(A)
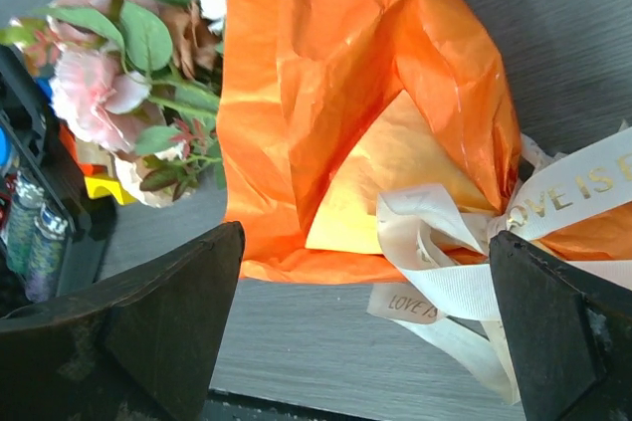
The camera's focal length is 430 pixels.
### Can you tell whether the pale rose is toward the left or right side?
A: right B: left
B: left

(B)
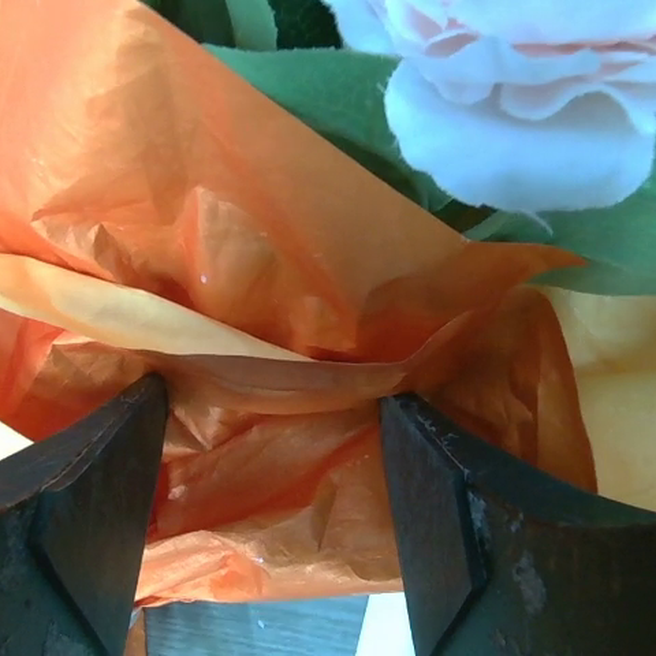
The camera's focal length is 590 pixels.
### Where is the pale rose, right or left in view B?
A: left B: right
B: right

